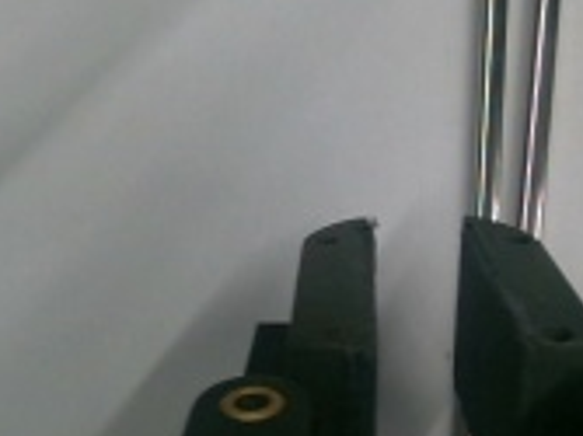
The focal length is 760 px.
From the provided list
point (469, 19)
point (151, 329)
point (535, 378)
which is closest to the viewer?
point (535, 378)

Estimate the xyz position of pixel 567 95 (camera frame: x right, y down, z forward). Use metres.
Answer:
(0.052, -0.023, 0.138)

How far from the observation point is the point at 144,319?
120 millimetres

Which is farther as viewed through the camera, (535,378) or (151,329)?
(151,329)

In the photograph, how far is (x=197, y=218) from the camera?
0.416ft

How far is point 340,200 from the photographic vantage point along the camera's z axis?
0.422 feet

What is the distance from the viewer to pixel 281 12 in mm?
144

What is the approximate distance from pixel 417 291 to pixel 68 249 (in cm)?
5.7

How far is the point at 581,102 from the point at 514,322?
0.250 ft

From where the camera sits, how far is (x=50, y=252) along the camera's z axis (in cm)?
12.4

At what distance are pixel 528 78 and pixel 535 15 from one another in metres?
0.015

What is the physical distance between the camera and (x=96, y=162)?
130 mm

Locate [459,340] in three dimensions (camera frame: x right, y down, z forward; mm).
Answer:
(26, 19, 114)

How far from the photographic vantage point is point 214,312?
0.120 metres

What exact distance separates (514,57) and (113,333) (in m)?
0.088

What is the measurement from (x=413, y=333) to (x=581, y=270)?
0.031 m

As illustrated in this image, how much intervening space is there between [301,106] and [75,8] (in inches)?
1.80

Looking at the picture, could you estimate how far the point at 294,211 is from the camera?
128 millimetres

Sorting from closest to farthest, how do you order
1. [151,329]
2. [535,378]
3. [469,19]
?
[535,378] < [151,329] < [469,19]

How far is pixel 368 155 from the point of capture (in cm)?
13.2

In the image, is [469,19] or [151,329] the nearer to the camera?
[151,329]

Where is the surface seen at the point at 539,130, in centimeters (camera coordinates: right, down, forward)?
(4.5, -1.6, 13.5)

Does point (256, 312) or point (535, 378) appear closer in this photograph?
point (535, 378)
